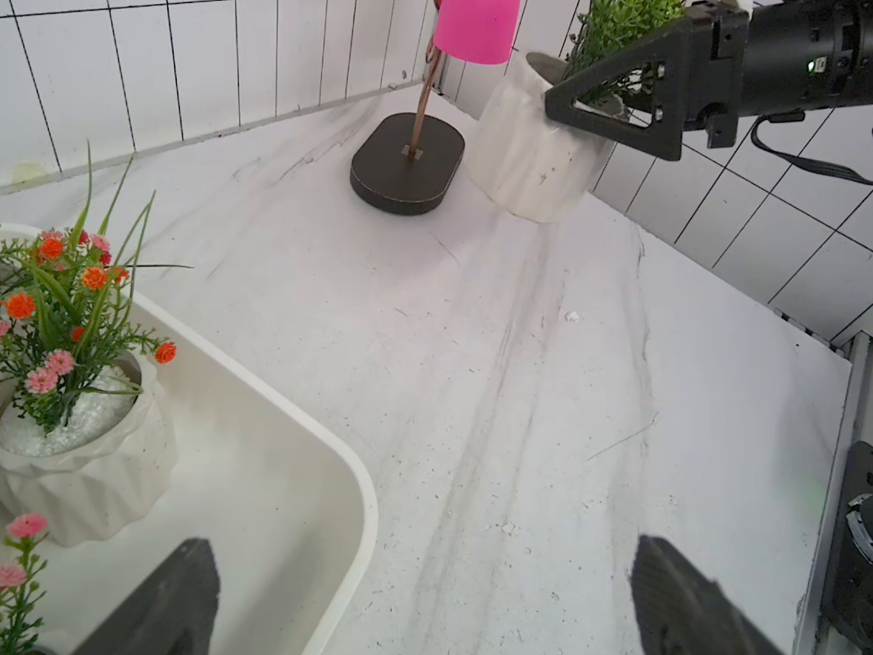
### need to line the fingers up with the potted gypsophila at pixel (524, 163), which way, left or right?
right

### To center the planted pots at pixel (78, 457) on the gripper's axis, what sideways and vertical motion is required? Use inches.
left: 6.6 inches, down: 3.8 inches

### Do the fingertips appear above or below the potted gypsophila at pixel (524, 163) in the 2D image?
below

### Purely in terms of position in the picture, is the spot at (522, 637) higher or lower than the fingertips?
lower

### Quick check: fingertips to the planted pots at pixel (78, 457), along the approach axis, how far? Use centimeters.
11.9 centimeters

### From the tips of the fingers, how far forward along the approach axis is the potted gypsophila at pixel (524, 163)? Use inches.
10.2 inches

